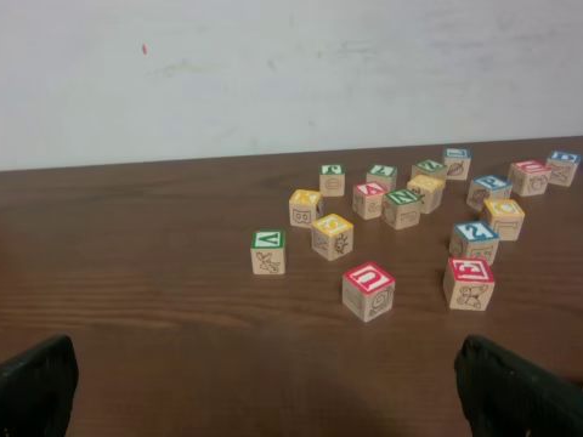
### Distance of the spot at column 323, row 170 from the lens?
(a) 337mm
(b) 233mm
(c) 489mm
(c) 489mm

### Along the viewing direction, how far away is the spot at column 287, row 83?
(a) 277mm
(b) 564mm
(b) 564mm

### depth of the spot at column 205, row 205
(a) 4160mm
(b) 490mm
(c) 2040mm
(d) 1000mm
(b) 490mm

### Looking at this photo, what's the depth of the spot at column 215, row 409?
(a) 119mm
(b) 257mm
(b) 257mm

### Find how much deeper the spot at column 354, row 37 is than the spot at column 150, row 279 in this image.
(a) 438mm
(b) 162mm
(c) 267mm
(b) 162mm

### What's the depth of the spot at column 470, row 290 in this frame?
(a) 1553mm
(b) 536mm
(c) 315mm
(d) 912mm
(c) 315mm

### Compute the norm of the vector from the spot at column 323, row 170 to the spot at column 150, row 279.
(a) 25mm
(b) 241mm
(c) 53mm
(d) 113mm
(b) 241mm

